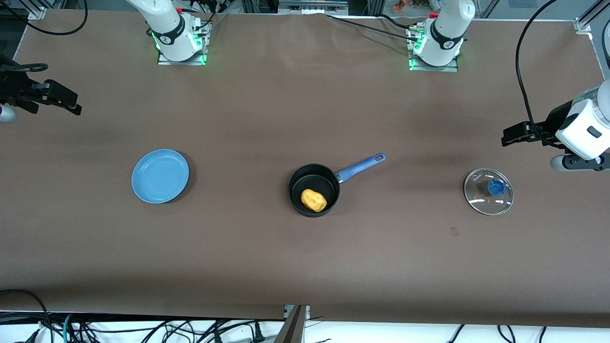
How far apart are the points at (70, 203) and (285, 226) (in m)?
0.750
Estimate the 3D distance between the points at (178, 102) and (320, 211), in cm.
69.8
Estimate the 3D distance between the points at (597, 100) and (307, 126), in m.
0.821
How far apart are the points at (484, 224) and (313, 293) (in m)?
0.617
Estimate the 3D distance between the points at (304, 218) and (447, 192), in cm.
50.7
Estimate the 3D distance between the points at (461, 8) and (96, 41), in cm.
140.1
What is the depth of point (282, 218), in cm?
105.6
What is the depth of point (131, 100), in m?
1.206
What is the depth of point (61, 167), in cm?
112.1
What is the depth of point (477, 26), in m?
1.315
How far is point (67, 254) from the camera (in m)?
1.020
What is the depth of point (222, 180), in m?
1.102
